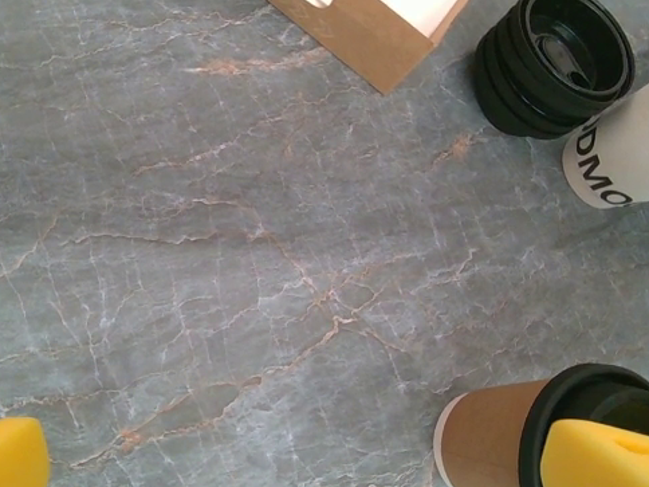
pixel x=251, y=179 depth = 299 millimeters
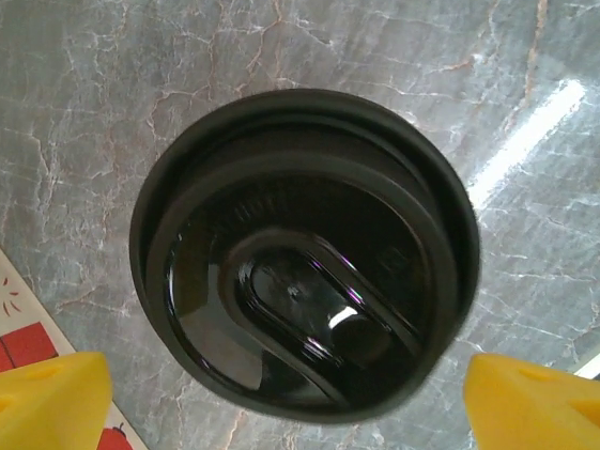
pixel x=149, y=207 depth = 100 millimeters
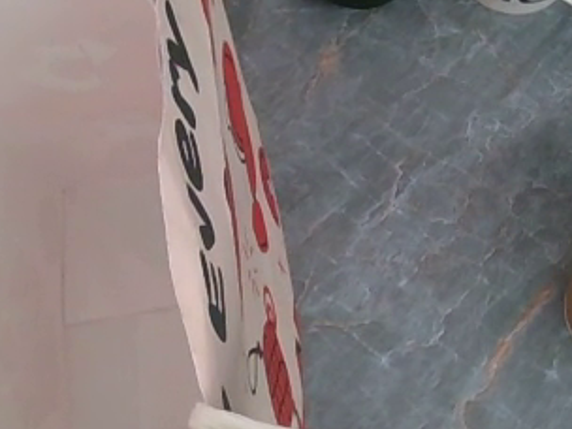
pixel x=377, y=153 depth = 389 millimeters
